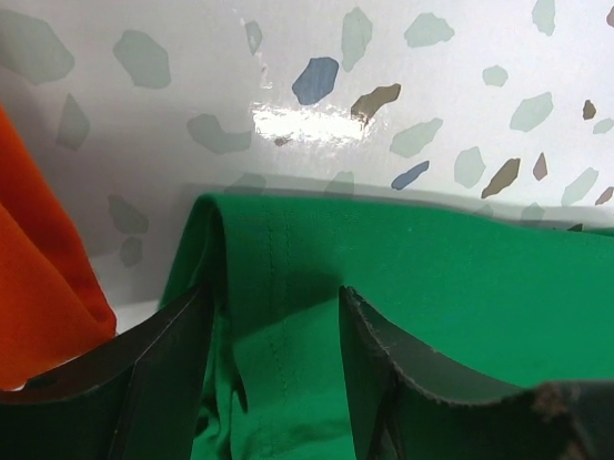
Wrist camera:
is pixel 237,155 behind pixel 477,379 depth-wise
Yes or no? -> yes
Am I right that pixel 455,282 is closer to the camera than pixel 389,118, or not? Yes or no? -> no
does pixel 293,109 exceed 3 inches in distance from the camera
Yes or no? -> yes
I want to know how far pixel 293,109 is from pixel 477,379. Give it in inches. Roughly is fine. -> 4 inches
